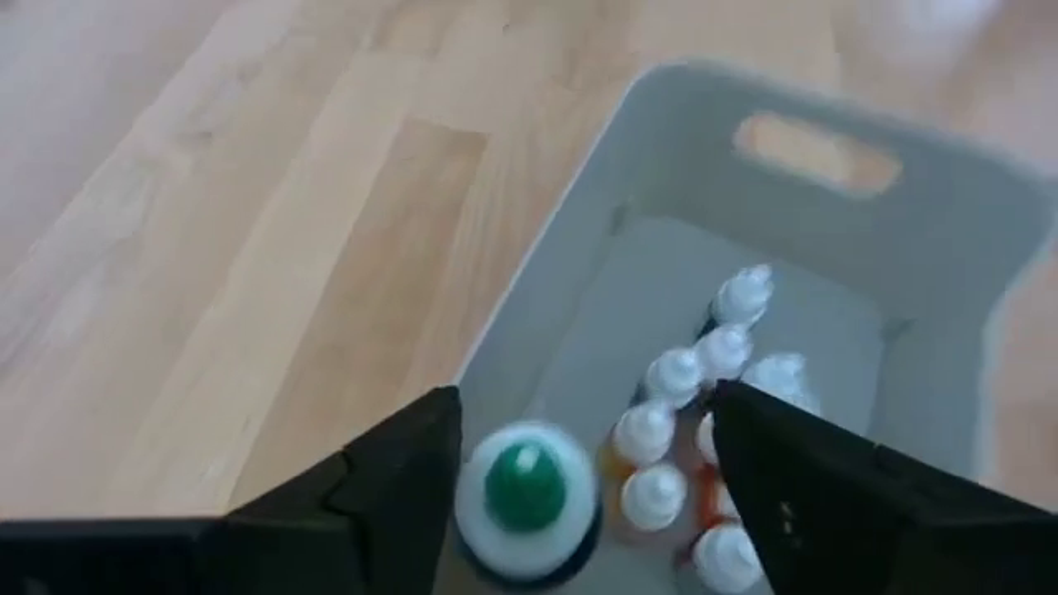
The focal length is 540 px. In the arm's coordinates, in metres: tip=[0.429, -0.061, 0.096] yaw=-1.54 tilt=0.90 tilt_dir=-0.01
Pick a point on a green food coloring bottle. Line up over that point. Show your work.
Green food coloring bottle: at (528, 493)
Spot straight below the gripper: (547, 497)
Offset right in the image ~ -0.012 m
Offset up in the image ~ -0.020 m
Image right, in the arm's axes = (cos(yaw), sin(yaw)) = (cos(-1.54), sin(-1.54)) = (0.031, -1.000)
Image up, in the arm's axes = (-sin(yaw), cos(yaw)) = (1.000, 0.031)
Move = offset right * image right + offset up * image up = -0.012 * (0.031, -1.000) + (-0.020) * (1.000, 0.031) = (-0.020, 0.011) m
New position = tip + move = (0.429, -0.061) + (-0.020, 0.011) = (0.409, -0.050) m
Distance to move = sqrt((-0.020)**2 + 0.011**2) = 0.023 m
Already lined up (within 0.02 m)? 0.023 >= 0.02, so no
